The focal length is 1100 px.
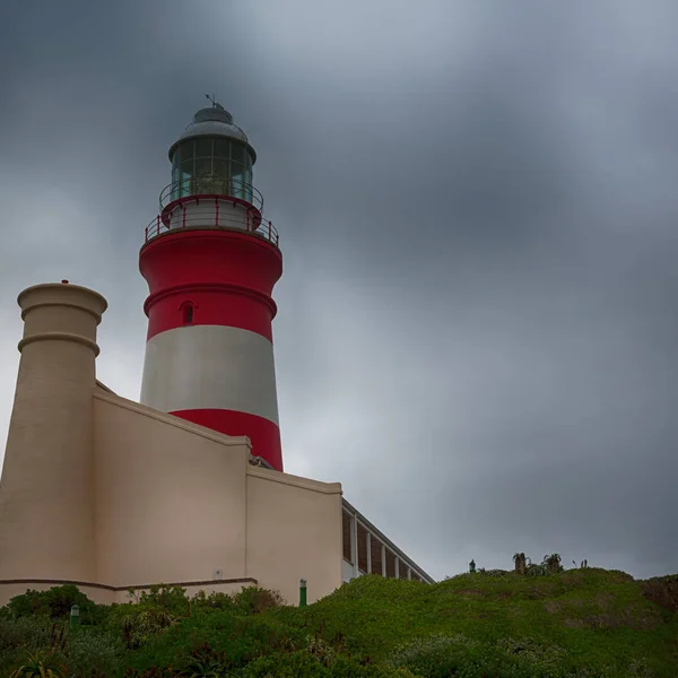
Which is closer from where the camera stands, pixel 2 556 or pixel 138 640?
pixel 138 640

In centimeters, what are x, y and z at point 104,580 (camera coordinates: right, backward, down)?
(-535, -2508, 551)

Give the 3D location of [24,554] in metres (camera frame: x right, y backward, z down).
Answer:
(-6.78, -23.69, 4.64)

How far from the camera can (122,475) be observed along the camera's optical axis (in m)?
25.8

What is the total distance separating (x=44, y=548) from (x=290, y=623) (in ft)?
23.8

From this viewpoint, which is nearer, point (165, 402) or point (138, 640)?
point (138, 640)

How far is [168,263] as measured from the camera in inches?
1247

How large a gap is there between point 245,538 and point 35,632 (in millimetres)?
7839

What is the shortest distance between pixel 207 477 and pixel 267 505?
1.56 metres

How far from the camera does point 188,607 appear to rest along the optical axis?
21328 millimetres

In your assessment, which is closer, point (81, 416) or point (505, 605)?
point (505, 605)

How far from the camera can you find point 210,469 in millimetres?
25391

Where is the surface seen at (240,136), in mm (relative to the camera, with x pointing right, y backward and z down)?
(-3054, -33938, -6265)

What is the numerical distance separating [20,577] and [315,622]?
737cm

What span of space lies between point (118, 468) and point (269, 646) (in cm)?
1043

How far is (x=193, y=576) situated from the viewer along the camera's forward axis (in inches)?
971

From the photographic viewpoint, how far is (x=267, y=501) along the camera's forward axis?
25062 millimetres

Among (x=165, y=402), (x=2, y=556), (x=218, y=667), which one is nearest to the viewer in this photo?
(x=218, y=667)

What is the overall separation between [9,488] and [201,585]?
4.81 m

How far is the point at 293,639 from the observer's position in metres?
17.3

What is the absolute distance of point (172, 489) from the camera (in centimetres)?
2548

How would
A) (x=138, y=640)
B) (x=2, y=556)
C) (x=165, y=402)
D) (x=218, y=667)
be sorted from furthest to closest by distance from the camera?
(x=165, y=402)
(x=2, y=556)
(x=138, y=640)
(x=218, y=667)

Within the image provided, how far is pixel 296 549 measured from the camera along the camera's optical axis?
2473 centimetres
